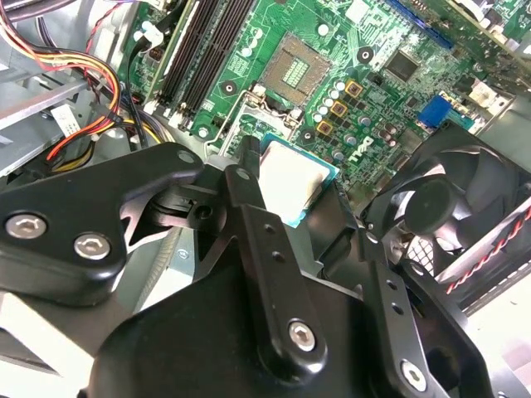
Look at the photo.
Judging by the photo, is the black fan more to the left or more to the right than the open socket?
Right.
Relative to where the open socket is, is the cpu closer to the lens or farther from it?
Closer.
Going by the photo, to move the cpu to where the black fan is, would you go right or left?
Right.
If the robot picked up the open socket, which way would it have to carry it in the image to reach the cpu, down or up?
Down.
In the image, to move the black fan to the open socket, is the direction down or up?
Up.
